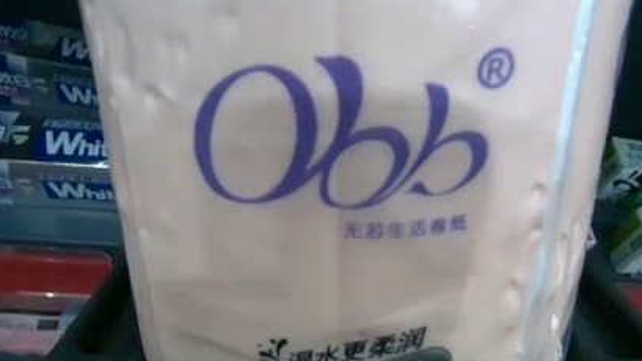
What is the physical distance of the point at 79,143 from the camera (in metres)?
0.357

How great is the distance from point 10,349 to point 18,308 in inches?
2.16

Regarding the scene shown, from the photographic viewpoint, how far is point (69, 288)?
38.3 cm

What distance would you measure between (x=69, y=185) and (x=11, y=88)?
0.121 metres

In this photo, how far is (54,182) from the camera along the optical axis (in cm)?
36.3

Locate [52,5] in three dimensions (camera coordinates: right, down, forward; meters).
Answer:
(-0.261, -0.169, 0.507)

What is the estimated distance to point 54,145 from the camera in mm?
353

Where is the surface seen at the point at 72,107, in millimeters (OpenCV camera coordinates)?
(-208, -60, 432)

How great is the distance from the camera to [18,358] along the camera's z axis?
67.5cm

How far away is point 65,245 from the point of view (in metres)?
0.373

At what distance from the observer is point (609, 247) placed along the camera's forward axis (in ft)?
1.473

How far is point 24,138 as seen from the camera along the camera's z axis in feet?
1.150

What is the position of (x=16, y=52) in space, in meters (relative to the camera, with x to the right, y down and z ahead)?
(-0.234, -0.098, 0.397)

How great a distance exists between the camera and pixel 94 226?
1.257ft
